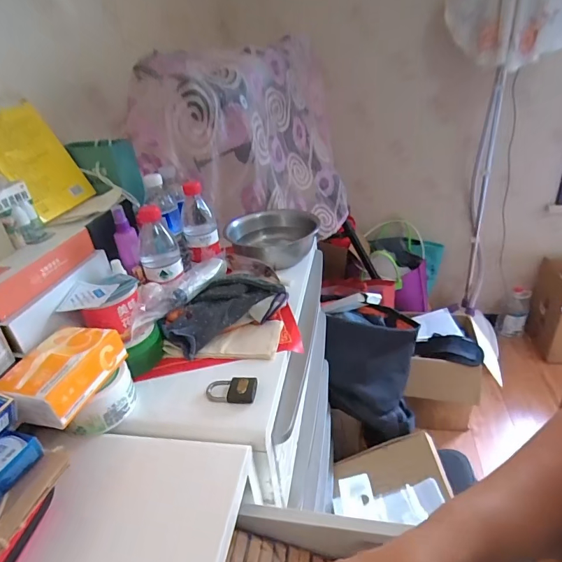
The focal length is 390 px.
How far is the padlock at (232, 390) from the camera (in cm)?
52.9
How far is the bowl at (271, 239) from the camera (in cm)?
86.1
